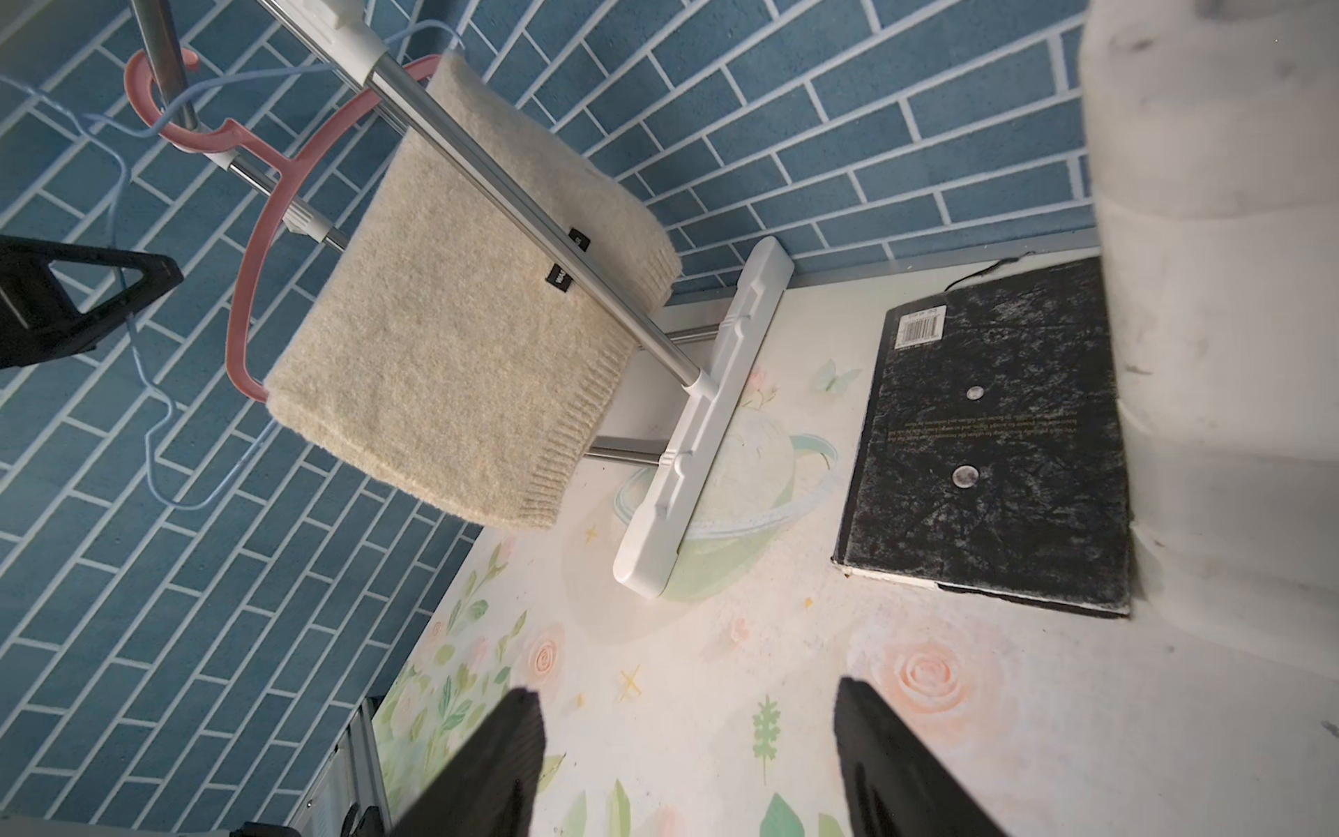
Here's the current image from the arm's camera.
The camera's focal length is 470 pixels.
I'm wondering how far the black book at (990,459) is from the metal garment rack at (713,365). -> 26.0 cm
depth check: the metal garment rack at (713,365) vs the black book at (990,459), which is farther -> The metal garment rack
